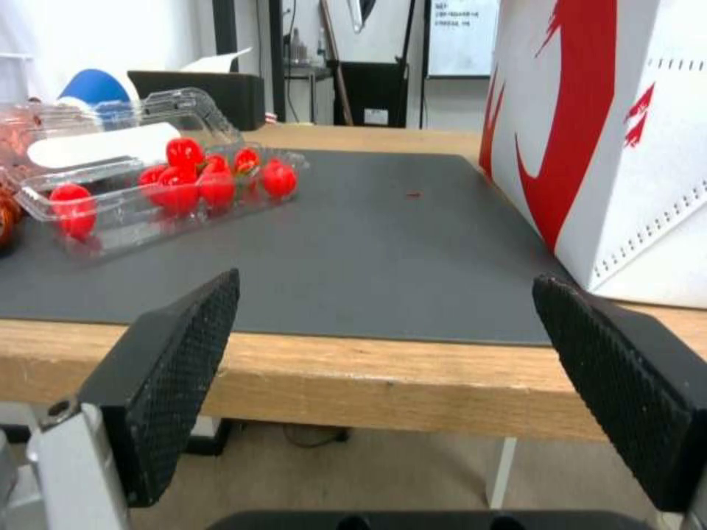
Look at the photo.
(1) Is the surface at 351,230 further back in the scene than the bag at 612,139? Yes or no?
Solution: yes
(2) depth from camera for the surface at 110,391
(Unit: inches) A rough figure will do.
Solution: It's roughly 3in from the lens.
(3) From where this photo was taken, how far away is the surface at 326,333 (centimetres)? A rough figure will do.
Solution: Maybe 18cm.
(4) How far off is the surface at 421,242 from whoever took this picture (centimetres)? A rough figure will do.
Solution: It's 27cm away.
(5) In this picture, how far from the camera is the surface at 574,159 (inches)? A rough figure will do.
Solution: That's 8in.
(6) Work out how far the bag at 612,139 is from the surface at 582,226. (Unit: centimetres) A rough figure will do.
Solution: About 4cm.
